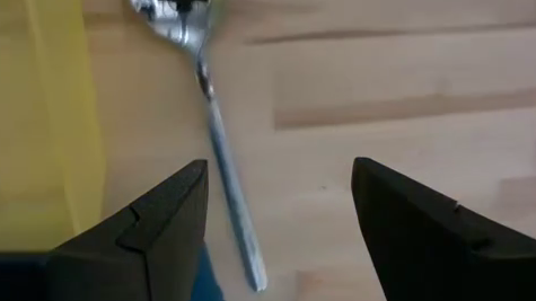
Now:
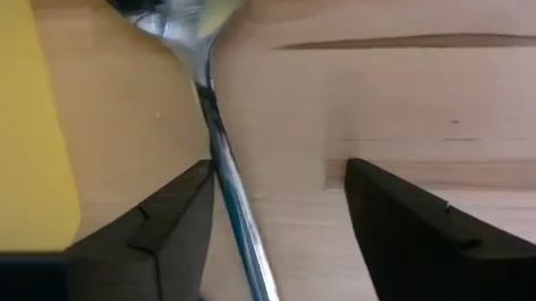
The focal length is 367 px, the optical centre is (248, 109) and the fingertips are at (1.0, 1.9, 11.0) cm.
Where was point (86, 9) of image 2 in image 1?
[121, 23]
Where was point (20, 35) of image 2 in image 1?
[75, 42]
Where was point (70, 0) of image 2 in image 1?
[110, 17]
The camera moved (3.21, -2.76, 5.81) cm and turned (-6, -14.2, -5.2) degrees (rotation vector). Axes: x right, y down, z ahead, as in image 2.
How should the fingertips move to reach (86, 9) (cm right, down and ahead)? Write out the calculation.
Match in image 1: (121, 23)
Lens distortion: small
With the camera's turn undone = (121, 23) rotated by (6, 14.2, 5.2) degrees = (224, -20)
Parallax in x = 224 − 86 = 138 px
Pixels from centre = 224 − 248 = -24 px
Depth = (focal length × move right − pixels from centre × move ahead) ÷ parallax = (367 × 3.21 − (-24) × 5.81) ÷ 138 = (1178.07 − (-139.44)) ÷ 138 = 1317.51 ÷ 138 = 9.5 cm
Right of the camera = (x − centre x) × depth ÷ focal length = (86 − 248) × 9.5 ÷ 367 = -4.2 cm
Down from the camera = (y − centre y) × depth ÷ focal length = (9 − 109) × 9.5 ÷ 367 = -2.6 cm
From the fingertips = (right, down, depth) − fingertips = (-4.2, -2.6, 9.5) − (1.0, 1.9, 11.0) = (-5.2, -4.5, -1.5) cm
Between the fingers? no
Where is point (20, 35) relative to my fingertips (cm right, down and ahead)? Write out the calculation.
Match in image 1: (75, 42)
Lens distortion: small
With the camera's turn undone = (75, 42) rotated by (6, 14.2, 5.2) degrees = (181, -3)
Parallax in x = 181 − 20 = 161 px
Pixels from centre = 181 − 248 = -67 px
Depth = (focal length × move right − pixels from centre × move ahead) ÷ parallax = (367 × 3.21 − (-67) × 5.81) ÷ 161 = (1178.07 − (-389.27)) ÷ 161 = 1567.34 ÷ 161 = 9.7 cm
Right of the camera = (x − centre x) × depth ÷ focal length = (20 − 248) × 9.7 ÷ 367 = -6.0 cm
Down from the camera = (y − centre y) × depth ÷ focal length = (35 − 109) × 9.7 ÷ 367 = -2.0 cm
From the fingertips = (right, down, depth) − fingertips = (-6.0, -2.0, 9.7) − (1.0, 1.9, 11.0) = (-7.0, -3.9, -1.3) cm
Between the fingers? no
